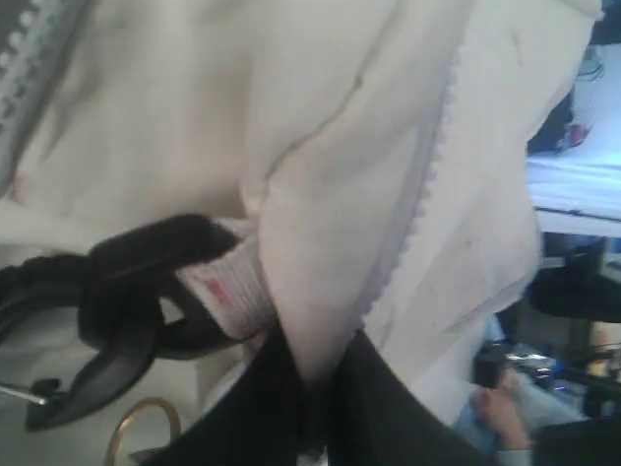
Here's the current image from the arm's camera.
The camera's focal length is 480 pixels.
depth of point (305, 349) 9.4 centimeters
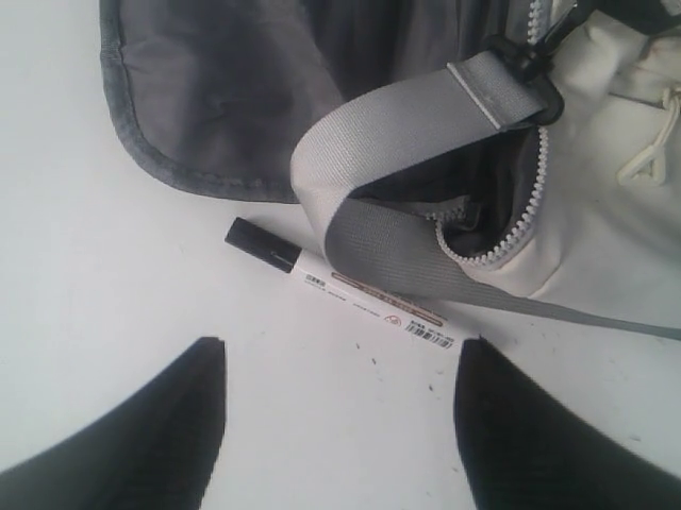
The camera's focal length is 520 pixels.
depth of point (127, 189) 24.4 centimeters
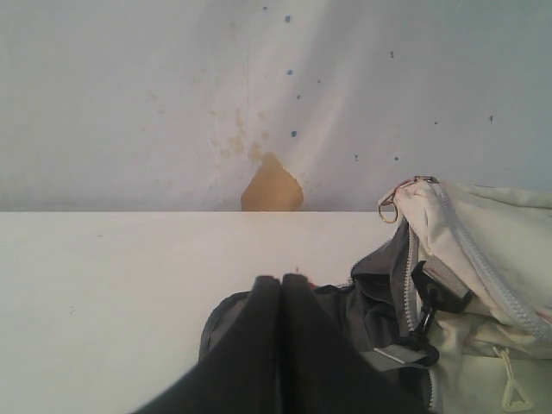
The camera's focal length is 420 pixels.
depth of point (266, 88) 71.7 centimeters
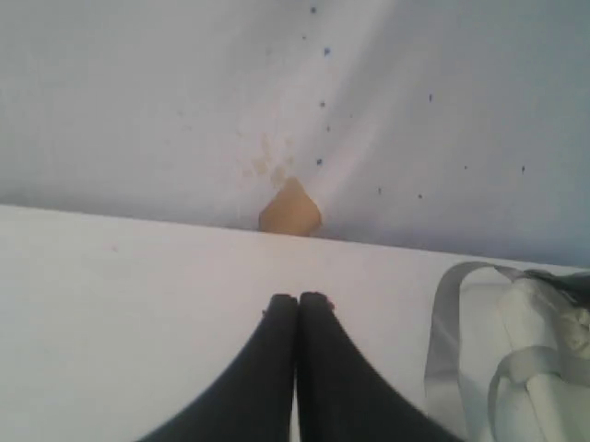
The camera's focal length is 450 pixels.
depth of point (335, 140) 75.4 centimeters
